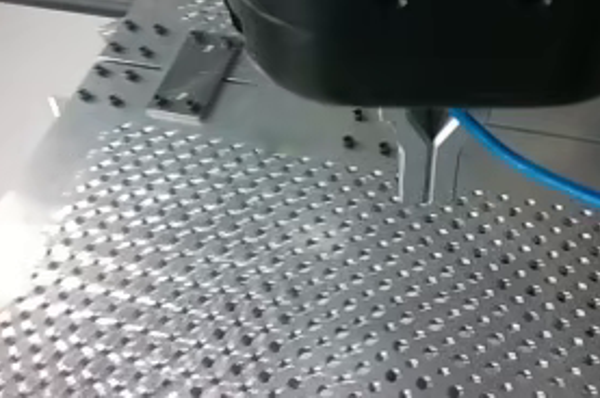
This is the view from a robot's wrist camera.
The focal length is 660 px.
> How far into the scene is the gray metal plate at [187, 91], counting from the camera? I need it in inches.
~22.5 in.
